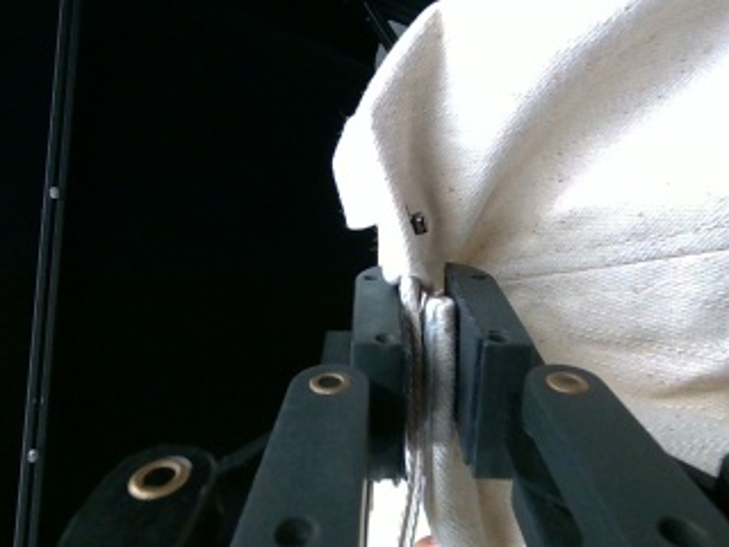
### Determine whether point column 206, row 44 is positioned at a distance of less than 30 inches from the camera.
[A] No [B] Yes
A

### From this vantage point, how far off is point column 178, row 263?
[A] 46 inches [B] 100 inches [C] 21 inches
A

### Estimate the true distance between point column 169, row 90 and point column 178, row 263.
[A] 16 inches [B] 23 inches
A

